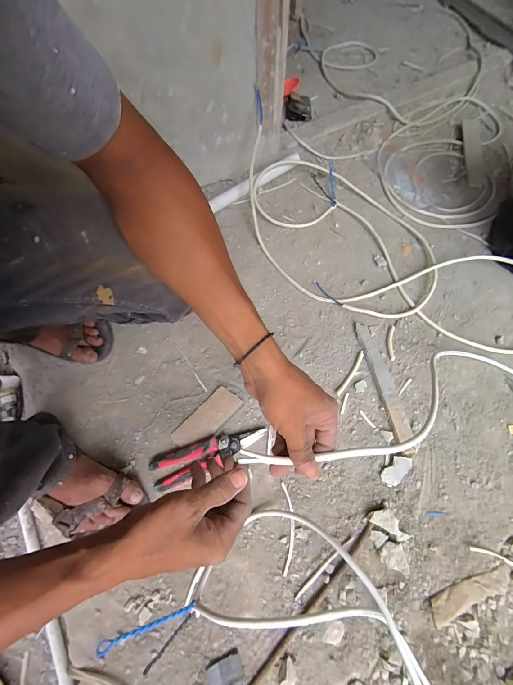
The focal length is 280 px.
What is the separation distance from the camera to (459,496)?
0.489 meters

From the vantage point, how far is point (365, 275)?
0.675 meters

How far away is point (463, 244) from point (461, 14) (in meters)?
1.078

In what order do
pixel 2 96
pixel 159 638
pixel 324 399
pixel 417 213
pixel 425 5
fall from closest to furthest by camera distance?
1. pixel 2 96
2. pixel 324 399
3. pixel 159 638
4. pixel 417 213
5. pixel 425 5

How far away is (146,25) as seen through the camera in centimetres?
44.6

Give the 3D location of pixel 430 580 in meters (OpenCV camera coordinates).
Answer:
(0.270, 0.368, 0.442)

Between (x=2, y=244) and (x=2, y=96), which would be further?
(x=2, y=244)

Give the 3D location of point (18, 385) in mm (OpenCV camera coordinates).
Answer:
(-493, 89, 588)

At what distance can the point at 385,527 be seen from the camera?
1.507ft

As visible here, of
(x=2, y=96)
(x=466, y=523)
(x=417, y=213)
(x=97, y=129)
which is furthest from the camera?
(x=417, y=213)

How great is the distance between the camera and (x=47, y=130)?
0.207 metres

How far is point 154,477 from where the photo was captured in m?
0.510

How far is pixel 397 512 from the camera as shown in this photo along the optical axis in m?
0.478

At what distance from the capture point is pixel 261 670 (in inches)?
16.22

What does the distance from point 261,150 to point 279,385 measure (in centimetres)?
69.6

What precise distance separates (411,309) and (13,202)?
69.8 cm

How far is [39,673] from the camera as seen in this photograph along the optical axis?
450 mm

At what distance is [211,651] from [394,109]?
132.2 cm

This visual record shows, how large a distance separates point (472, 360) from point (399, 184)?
51.0 cm

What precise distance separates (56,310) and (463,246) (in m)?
0.877

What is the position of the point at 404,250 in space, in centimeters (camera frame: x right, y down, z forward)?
(37.1, -22.9, 71.3)

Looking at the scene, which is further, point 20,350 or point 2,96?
point 20,350

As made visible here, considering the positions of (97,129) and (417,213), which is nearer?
(97,129)
